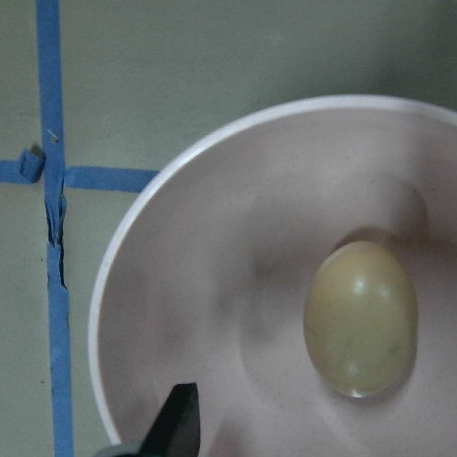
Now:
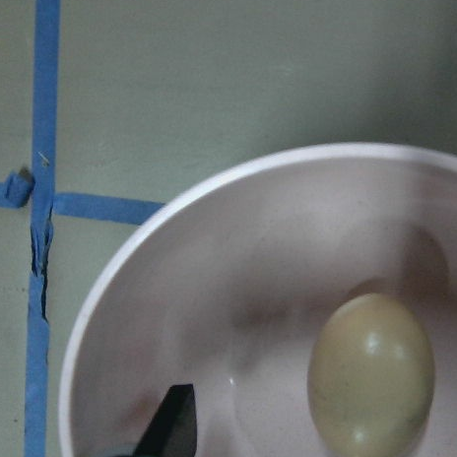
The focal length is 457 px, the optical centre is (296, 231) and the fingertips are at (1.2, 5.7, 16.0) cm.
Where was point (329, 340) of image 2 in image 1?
[322, 284]
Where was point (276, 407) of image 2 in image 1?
[282, 354]
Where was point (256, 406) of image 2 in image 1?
[263, 353]
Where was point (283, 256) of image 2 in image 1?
[280, 212]
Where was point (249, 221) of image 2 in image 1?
[246, 179]
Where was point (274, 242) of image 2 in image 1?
[271, 198]
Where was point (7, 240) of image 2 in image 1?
[23, 214]
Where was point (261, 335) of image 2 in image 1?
[264, 288]
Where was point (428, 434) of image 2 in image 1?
[418, 370]
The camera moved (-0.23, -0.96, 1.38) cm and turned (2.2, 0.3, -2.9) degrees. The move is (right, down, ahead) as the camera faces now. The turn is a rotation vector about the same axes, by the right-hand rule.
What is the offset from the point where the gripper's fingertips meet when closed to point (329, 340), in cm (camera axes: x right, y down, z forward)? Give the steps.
Same point in image 1: (322, 284)
Lens distortion: small
Corrected for the turn = (322, 284) rotated by (-2.2, -0.3, 2.9) degrees = (317, 303)
Shift in y = 303 - 340 = -37 px
Pixels from centre = 303 - 231 = 72 px
Depth = (focal length × move down - pixels from centre × move ahead) / shift = (457 × (-0.96) - 72 × 1.38) / (-37) = (-438.72 - 99.36) / (-37) = -538.08 / (-37) = 14.5 cm
Right of the camera = (x - centre x) × depth / focal length = (329 - 296) × 14.5 / 457 = 1.0 cm
Down from the camera = (y - centre y) × depth / focal length = (340 - 231) × 14.5 / 457 = 3.5 cm
Offset = (right, down, depth) - fingertips = (1.0, 3.5, 14.5) - (1.2, 5.7, 16.0) = (-0.2, -2.2, -1.5) cm
Would the fingertips close on that exact spot? no
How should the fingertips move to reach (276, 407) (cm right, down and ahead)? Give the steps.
Same point in image 1: (282, 354)
Lens distortion: small
Corrected for the turn = (282, 354) rotated by (-2.2, -0.3, 2.9) degrees = (273, 372)
Shift in y = 372 - 407 = -35 px
Pixels from centre = 372 - 231 = 141 px
Depth = (focal length × move down - pixels from centre × move ahead) / shift = (457 × (-0.96) - 141 × 1.38) / (-35) = (-438.72 - 194.58) / (-35) = -633.3 / (-35) = 18.1 cm
Right of the camera = (x - centre x) × depth / focal length = (276 - 296) × 18.1 / 457 = -0.8 cm
Down from the camera = (y - centre y) × depth / focal length = (407 - 231) × 18.1 / 457 = 7.0 cm
Offset = (right, down, depth) - fingertips = (-0.8, 7.0, 18.1) - (1.2, 5.7, 16.0) = (-2.0, 1.3, 2.1) cm
Would the fingertips close on that exact spot? no
